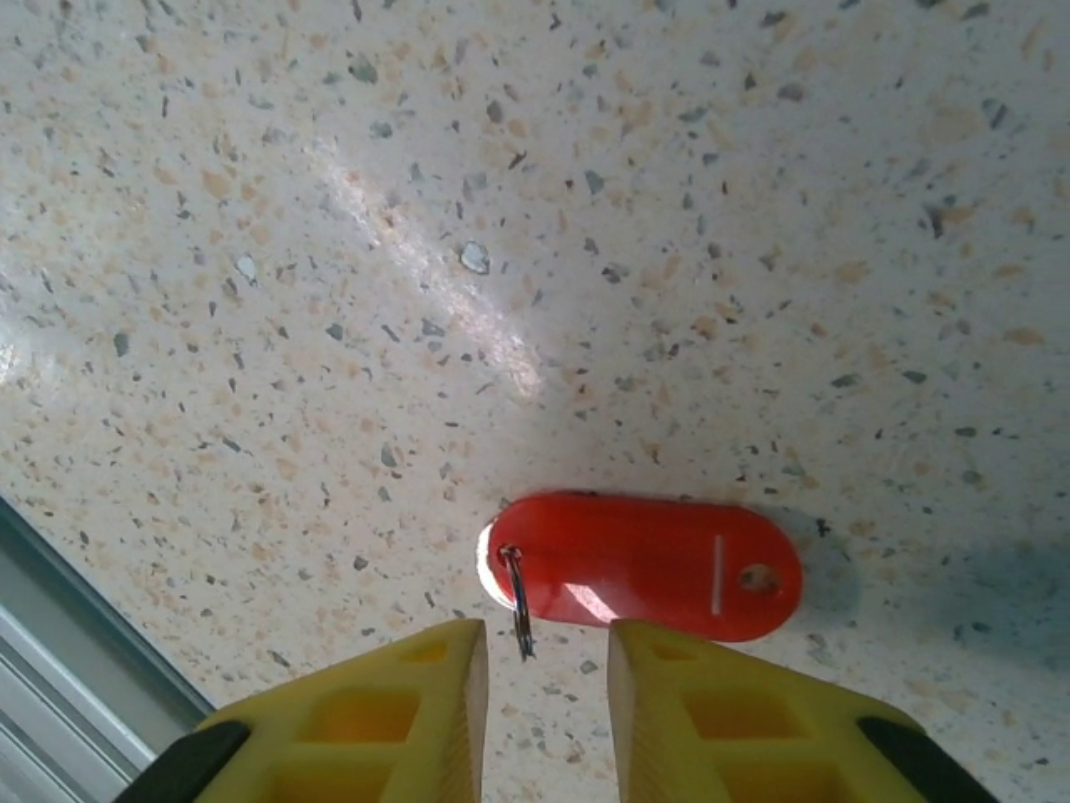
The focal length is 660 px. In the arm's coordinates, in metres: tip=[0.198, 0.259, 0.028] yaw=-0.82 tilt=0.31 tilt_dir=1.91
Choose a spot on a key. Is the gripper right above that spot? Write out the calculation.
Key: pixel (642, 566)
Spot straight below the gripper: (573, 590)
Gap right in the image ≈ 0.011 m
Gap up in the image ≈ 0.006 m
Image right, in the arm's axes = (cos(yaw), sin(yaw)) = (cos(-0.82), sin(-0.82)) = (0.682, -0.731)
Image up, in the arm's axes = (-sin(yaw), cos(yaw)) = (0.731, 0.682)
Move = gap right × image right + gap up × image up = 0.011 × (0.682, -0.731) + 0.006 × (0.731, 0.682) = (0.012, -0.004) m
Goal = tip + move = (0.198, 0.259) + (0.012, -0.004) = (0.210, 0.255) m
Length of the move = √(0.012² + (-0.004)²) = 0.013 m
Lined up (within 0.02 m)? 0.013 < 0.02, so yes
